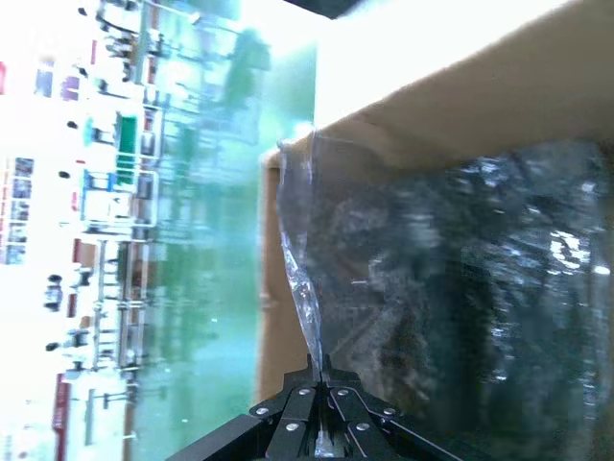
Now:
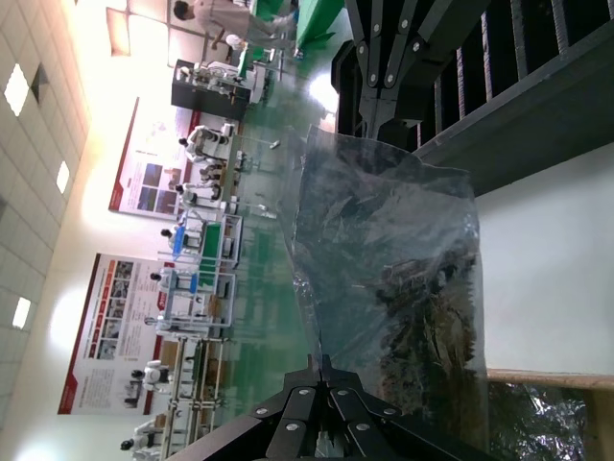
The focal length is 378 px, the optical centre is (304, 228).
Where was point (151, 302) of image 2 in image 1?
[61, 202]
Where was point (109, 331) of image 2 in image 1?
[16, 235]
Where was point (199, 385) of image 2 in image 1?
[124, 286]
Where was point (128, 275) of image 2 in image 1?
[29, 173]
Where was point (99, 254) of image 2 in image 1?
out of view
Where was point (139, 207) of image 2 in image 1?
[35, 93]
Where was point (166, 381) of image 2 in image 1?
[88, 284]
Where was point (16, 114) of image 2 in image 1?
out of view
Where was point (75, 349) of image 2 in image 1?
out of view
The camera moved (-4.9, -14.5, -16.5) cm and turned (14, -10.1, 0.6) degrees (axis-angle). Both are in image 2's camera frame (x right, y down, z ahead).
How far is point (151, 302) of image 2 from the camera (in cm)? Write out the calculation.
In image 1: (61, 202)
Lens distortion: small
Corrected for the turn = (61, 202) rotated by (-14, 10.1, -0.6) degrees = (144, 296)
Parallax in x = 144 - 151 = -7 px, too small to triangulate
Depth ≈ 705.7 cm
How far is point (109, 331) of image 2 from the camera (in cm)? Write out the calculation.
In image 1: (16, 235)
Lens distortion: small
Corrected for the turn = (16, 235) rotated by (-14, 10.1, -0.6) degrees = (103, 326)
Parallax in x = 103 - 109 = -6 px, too small to triangulate
Depth ≈ 673.8 cm
